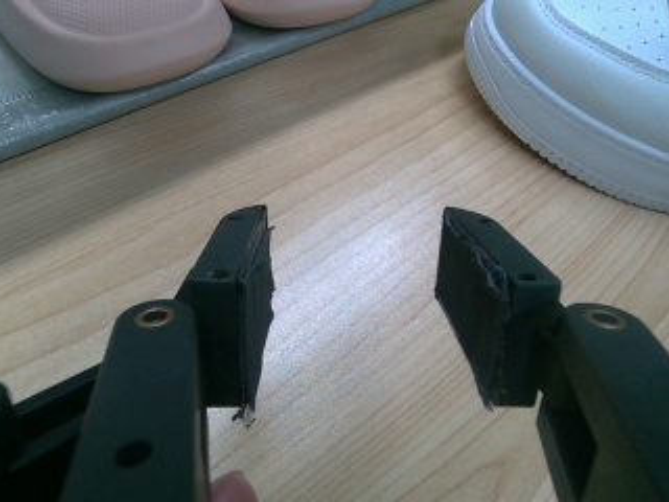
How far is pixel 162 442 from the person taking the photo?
0.052m

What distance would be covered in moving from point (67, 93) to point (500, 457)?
22.0 centimetres

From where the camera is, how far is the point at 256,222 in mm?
101

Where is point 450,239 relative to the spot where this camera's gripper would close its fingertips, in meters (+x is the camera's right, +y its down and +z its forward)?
(0.024, 0.002, -0.001)

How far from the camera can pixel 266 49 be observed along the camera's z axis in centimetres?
22.6

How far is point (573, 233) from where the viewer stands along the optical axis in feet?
0.682

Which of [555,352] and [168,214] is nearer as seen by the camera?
[555,352]

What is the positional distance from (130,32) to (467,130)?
0.159m

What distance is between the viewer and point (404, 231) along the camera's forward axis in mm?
192

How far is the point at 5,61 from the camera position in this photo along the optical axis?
0.643 ft

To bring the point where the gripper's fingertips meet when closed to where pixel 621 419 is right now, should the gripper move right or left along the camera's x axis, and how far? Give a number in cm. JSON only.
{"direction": "right", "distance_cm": 3.2}

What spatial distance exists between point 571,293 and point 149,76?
0.640 feet

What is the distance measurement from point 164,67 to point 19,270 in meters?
0.095

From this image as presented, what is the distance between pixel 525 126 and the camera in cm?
22.2

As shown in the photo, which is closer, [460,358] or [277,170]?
[460,358]

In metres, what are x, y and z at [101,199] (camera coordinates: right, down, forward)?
(-0.091, -0.020, 0.174)

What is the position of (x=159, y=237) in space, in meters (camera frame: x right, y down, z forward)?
(-0.066, -0.005, 0.170)

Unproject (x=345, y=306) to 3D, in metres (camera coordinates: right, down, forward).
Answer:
(0.004, 0.021, 0.169)

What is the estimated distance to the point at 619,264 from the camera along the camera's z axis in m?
0.203

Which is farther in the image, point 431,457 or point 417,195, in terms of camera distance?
point 417,195

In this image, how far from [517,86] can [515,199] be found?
5.4 cm

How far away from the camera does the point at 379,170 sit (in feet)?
0.679

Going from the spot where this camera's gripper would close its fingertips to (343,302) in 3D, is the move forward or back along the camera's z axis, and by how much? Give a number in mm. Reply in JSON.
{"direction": "forward", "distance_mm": 62}

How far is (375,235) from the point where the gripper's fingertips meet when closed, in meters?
0.081

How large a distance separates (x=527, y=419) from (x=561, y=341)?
10.0 cm

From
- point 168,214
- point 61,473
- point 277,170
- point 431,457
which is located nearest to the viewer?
point 61,473

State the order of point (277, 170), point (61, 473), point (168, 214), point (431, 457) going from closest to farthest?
point (61, 473) < point (431, 457) < point (168, 214) < point (277, 170)
